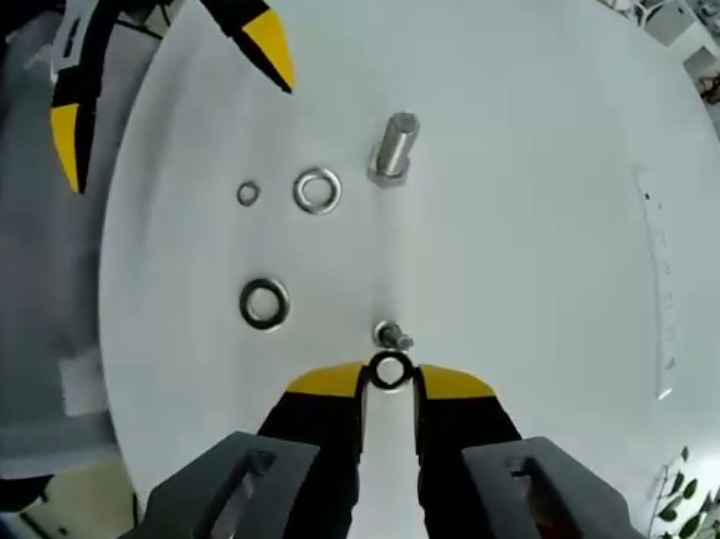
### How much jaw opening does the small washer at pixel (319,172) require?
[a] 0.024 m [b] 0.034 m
[b] 0.034 m

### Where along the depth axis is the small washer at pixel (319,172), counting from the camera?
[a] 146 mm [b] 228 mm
[b] 228 mm

